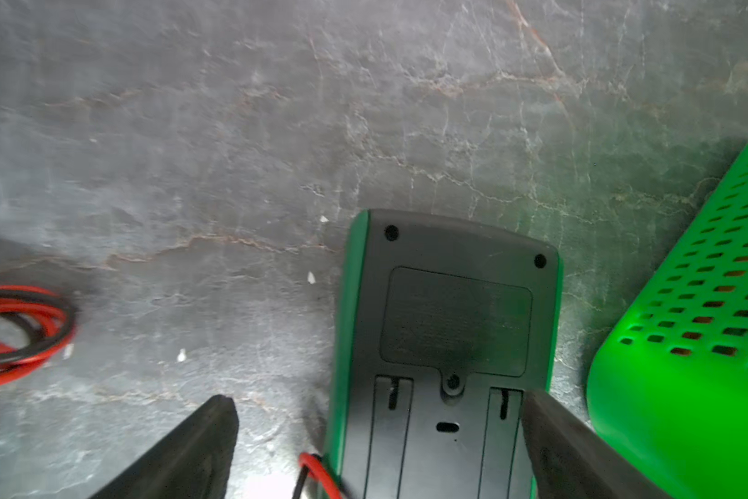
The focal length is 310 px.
| the basket near [708, 428] left or right of hand | right |
| horizontal and vertical gripper correction for the multimeter near [449, 334] (inches; use signs: + is right and up) | (+1.0, +0.4) |
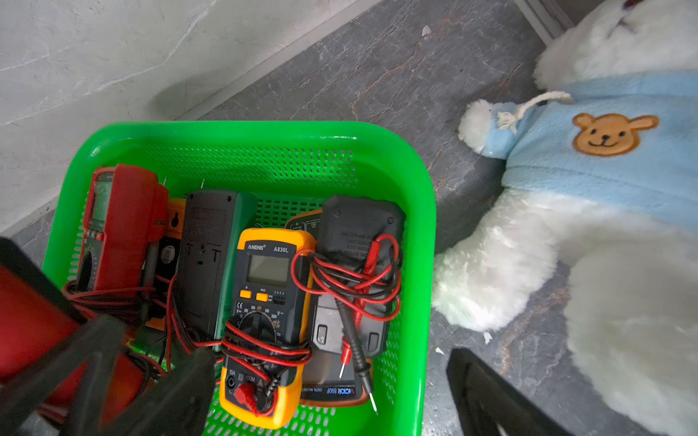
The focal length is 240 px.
| the white bear near [605, 189] left or right of hand | right |
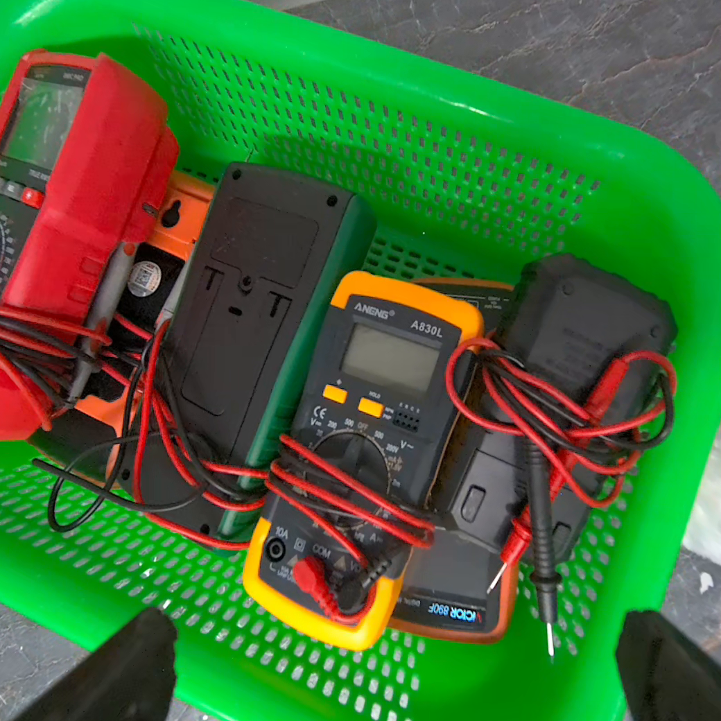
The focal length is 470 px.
| the green basket near [523, 695] left or right of hand | right |
